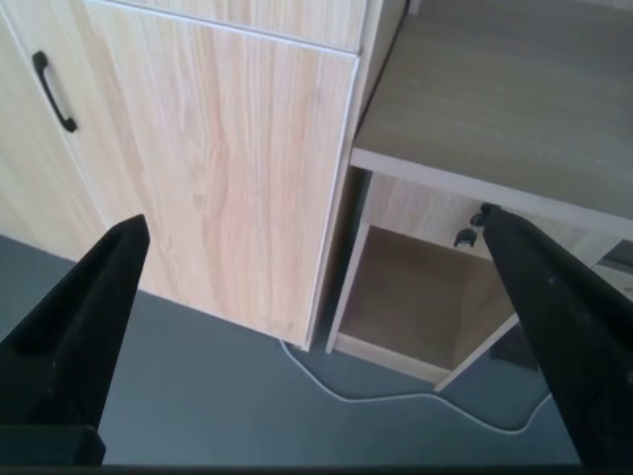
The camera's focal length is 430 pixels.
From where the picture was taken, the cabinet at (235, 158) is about 59 cm away.
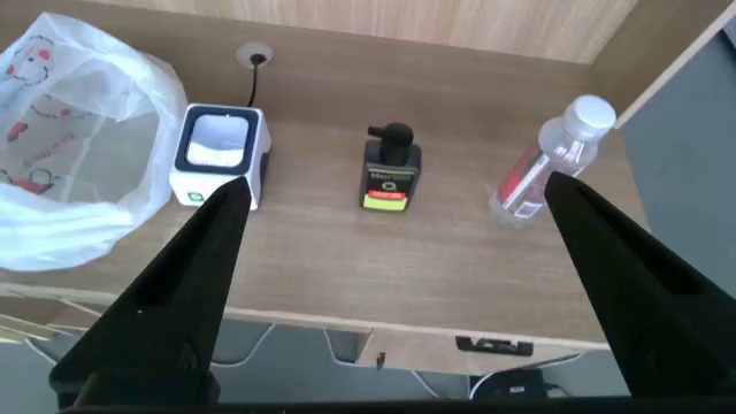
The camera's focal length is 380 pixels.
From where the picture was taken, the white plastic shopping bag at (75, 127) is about 50 cm away.
